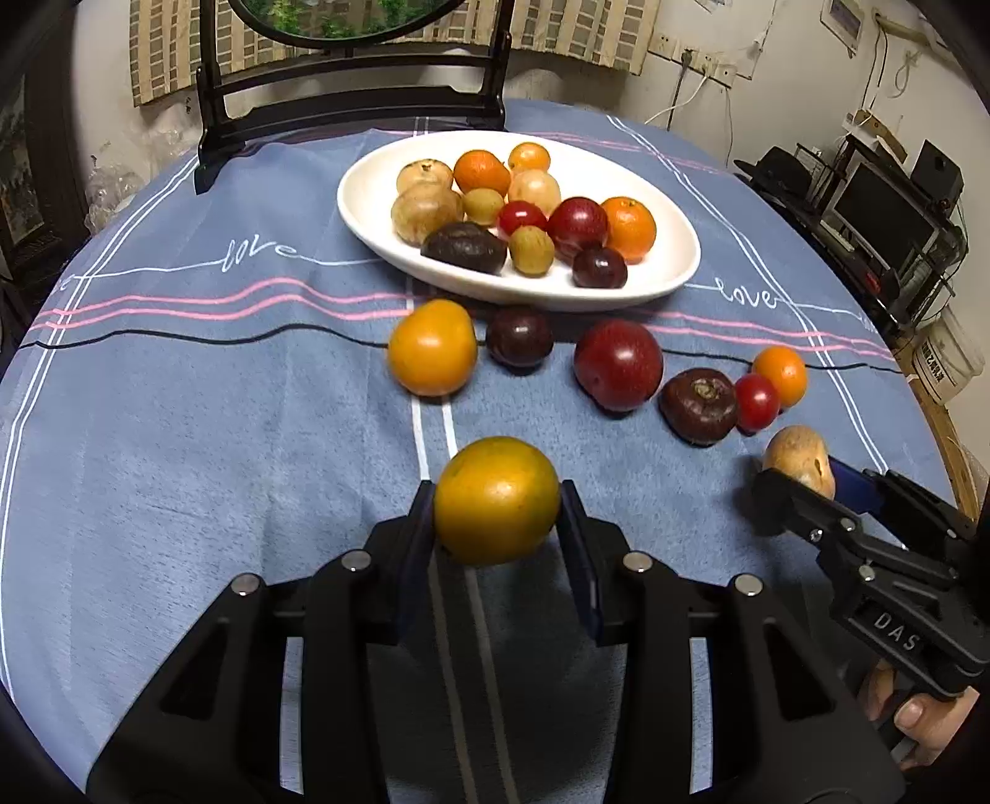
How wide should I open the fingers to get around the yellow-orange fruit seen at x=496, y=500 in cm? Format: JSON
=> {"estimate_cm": 3.6}
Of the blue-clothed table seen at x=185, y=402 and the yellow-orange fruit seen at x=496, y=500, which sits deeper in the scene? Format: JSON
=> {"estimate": "blue-clothed table"}
